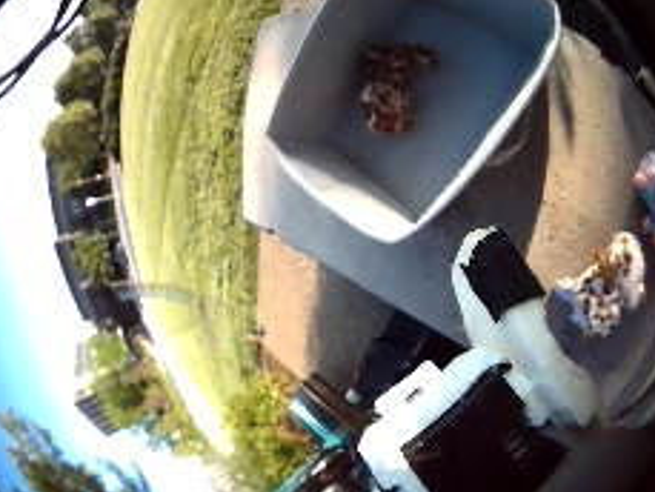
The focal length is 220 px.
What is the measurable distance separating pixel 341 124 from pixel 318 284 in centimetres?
104.1

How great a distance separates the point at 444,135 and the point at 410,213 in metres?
0.128

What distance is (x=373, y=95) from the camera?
0.260 metres

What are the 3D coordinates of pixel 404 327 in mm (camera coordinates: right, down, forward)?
(239, 242, 620)

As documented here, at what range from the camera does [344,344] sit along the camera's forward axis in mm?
1292

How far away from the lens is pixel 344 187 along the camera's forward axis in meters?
0.289

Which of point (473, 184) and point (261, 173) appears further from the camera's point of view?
point (261, 173)

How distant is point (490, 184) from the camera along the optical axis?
0.267 metres

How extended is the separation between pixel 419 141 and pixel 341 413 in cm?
47.5

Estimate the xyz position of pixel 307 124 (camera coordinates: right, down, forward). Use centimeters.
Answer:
(-2.7, -18.6, 30.9)

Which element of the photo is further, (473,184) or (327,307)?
(327,307)

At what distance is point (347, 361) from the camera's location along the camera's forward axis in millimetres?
1315

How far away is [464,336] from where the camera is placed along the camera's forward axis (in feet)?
1.131

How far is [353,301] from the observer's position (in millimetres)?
1170

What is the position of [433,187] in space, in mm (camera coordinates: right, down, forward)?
(160, -89, 310)

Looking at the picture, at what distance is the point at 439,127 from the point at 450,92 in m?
0.057

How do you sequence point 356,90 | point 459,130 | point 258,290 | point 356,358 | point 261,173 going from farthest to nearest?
point 258,290 → point 356,358 → point 261,173 → point 356,90 → point 459,130

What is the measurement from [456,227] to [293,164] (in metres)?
0.258

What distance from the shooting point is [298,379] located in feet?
5.721

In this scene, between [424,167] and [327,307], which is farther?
[327,307]

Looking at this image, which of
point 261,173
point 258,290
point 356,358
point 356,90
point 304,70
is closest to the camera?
point 304,70

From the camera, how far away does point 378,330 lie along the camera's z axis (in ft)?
3.655

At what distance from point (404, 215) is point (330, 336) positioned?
48.02 inches
